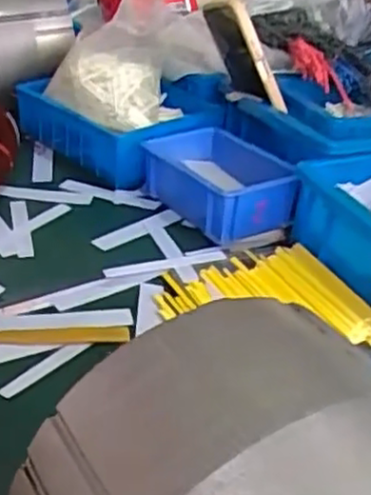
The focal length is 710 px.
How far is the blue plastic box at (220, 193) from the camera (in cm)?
68.1
